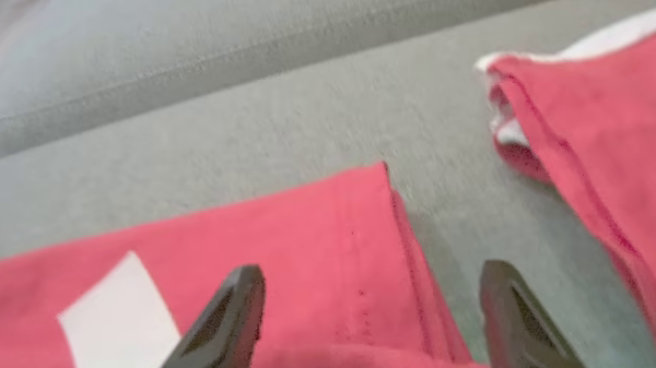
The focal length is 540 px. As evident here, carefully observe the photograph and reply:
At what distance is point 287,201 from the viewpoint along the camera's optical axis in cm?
16.5

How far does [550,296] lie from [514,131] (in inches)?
2.11

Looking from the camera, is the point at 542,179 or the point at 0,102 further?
the point at 0,102

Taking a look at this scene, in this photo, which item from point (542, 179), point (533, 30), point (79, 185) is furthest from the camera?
point (533, 30)

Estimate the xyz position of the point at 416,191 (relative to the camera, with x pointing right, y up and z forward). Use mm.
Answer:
(31, -3, 188)

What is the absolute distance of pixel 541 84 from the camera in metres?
0.156

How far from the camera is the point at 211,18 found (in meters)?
0.479

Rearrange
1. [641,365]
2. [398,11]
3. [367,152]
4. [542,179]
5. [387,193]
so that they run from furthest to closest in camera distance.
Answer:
[398,11] > [367,152] > [542,179] > [387,193] > [641,365]

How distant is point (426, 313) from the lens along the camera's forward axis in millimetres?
120

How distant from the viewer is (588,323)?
0.434 ft

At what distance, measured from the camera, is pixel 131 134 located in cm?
29.4

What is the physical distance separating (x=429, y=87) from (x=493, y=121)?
57 mm

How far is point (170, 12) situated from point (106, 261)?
0.383 meters

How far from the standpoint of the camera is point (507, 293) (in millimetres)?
94

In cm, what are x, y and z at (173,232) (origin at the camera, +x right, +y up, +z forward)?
(-4.7, -1.5, 16.8)

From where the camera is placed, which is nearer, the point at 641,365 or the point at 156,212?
the point at 641,365

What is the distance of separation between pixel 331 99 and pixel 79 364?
17.6 centimetres

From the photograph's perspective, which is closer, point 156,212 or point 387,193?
point 387,193

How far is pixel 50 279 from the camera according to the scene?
166 millimetres

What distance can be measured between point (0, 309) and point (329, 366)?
112 mm

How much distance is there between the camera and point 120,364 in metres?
0.116

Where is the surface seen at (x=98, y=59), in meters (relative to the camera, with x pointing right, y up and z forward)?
(-0.194, 0.105, 0.481)

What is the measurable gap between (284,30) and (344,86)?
7.84 inches
